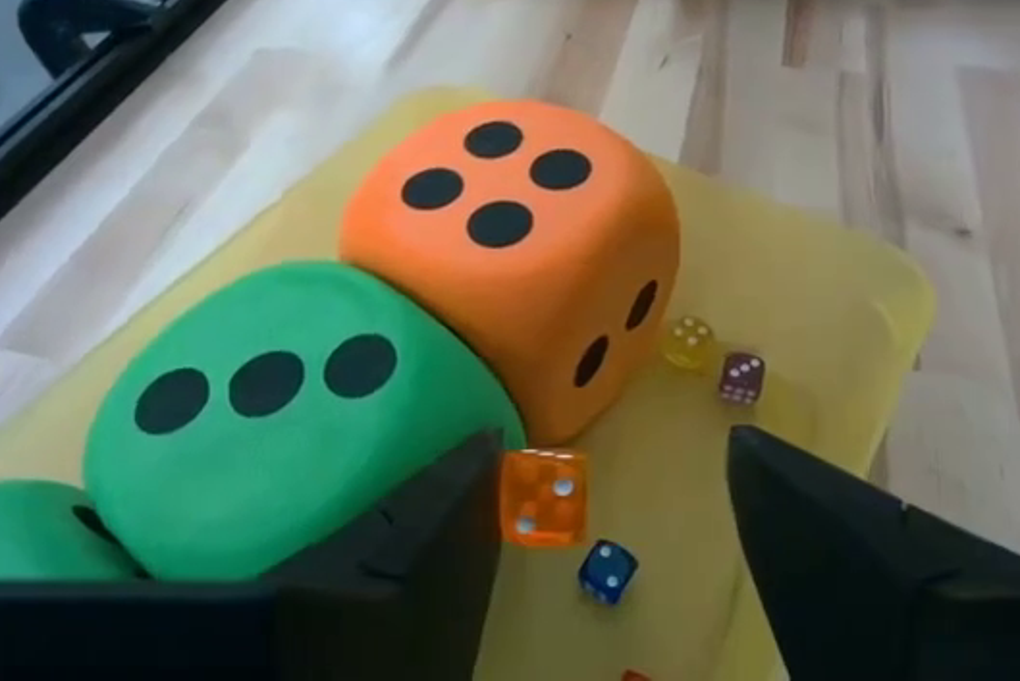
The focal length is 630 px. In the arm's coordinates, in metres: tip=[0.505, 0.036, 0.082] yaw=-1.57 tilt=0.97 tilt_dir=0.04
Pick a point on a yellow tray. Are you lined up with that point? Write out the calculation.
Yellow tray: pixel (754, 267)
Where the gripper would land, going straight down: (618, 574)
Offset right in the picture ~ 0.051 m
Offset up in the picture ~ 0.098 m
Picture right, in the arm's axes = (cos(yaw), sin(yaw)) = (cos(-1.57), sin(-1.57)) = (0.001, -1.000)
Picture up, in the arm's axes = (-sin(yaw), cos(yaw)) = (1.000, 0.001)
Move = offset right * picture right + offset up * picture up = 0.051 * (0.001, -1.000) + 0.098 * (1.000, 0.001) = (0.098, -0.051) m
Goal = tip + move = (0.505, 0.036) + (0.098, -0.051) = (0.603, -0.015) m
Length of the move = sqrt(0.098**2 + (-0.051)**2) = 0.110 m
Lined up (within 0.02 m)? 0.110 >= 0.02, so no
